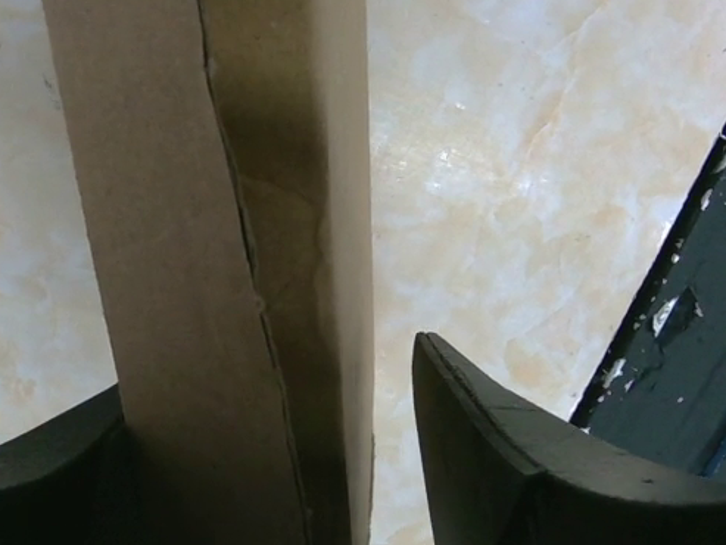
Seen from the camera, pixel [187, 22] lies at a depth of 7.4 cm.
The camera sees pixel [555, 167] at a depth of 23.7 cm.
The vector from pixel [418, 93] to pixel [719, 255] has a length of 13.4 cm.
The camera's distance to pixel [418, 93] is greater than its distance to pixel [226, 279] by 13.9 cm.
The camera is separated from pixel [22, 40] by 19.9 cm.
